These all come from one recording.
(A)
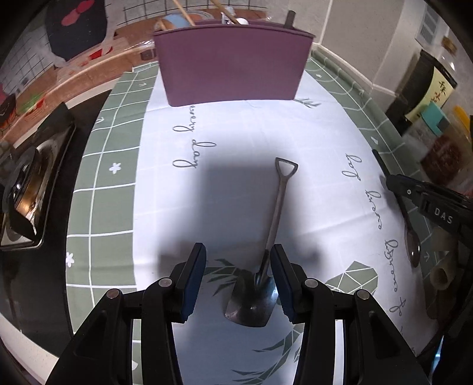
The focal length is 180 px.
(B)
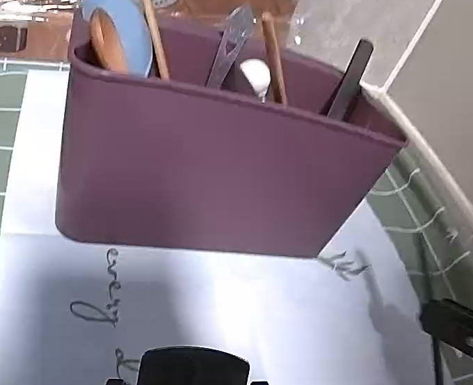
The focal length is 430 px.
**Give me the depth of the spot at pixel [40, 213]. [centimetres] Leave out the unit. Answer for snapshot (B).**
23.1

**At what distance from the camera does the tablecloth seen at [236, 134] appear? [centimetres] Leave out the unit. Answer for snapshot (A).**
18.8

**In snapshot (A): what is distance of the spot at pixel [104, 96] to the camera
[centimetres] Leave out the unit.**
22.1

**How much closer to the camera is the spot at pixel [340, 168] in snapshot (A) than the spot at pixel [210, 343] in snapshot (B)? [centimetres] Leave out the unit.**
3.8

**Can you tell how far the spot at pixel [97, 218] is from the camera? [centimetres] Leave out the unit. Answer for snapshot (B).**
21.8

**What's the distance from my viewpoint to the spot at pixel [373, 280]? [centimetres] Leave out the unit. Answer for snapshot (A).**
12.4

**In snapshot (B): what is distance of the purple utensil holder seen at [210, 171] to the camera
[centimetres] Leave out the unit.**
21.5

